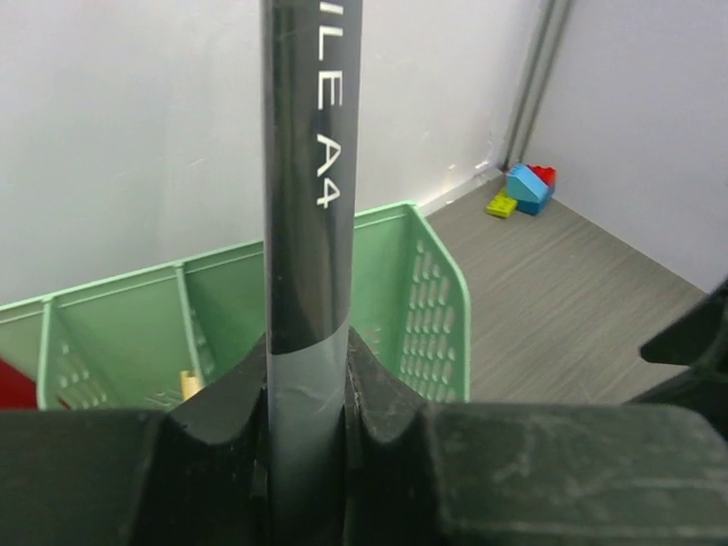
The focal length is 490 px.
What's the 3D distance the spot at pixel (x=160, y=217) to the spot at pixel (x=661, y=71)?
Approx. 0.607 m

please estimate depth for the spot at pixel (x=468, y=195)
Approx. 0.778 m

Depth of the spot at pixel (x=661, y=71) minus depth of the spot at pixel (x=273, y=518)?
Approx. 0.536 m

Give me the depth of the spot at pixel (x=77, y=148).
Approx. 0.387 m

From the camera, how far is the spot at pixel (x=678, y=92)?
Approx. 0.617 m

From the camera, how far is the spot at pixel (x=160, y=217)?
Approx. 0.482 m

Let me know the depth of the spot at pixel (x=635, y=364).
Approx. 0.585 m

